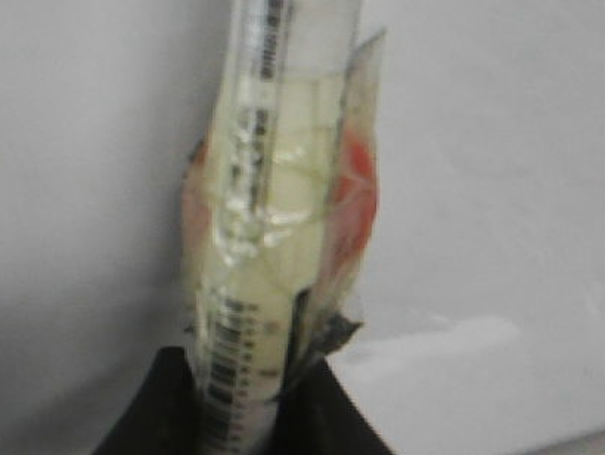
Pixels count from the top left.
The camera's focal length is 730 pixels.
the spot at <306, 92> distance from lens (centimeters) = 8.1
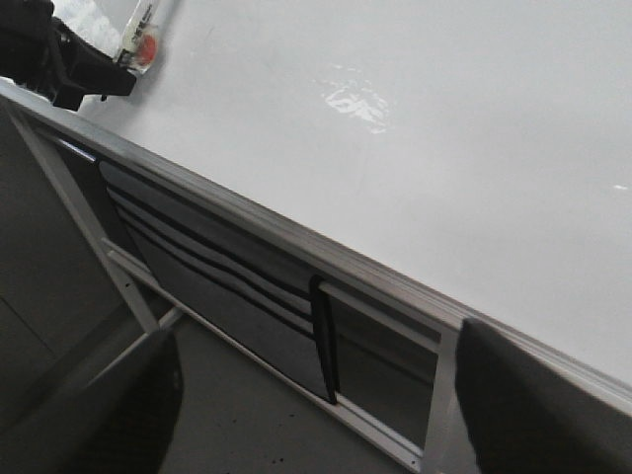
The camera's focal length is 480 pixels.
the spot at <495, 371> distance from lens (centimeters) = 9.4
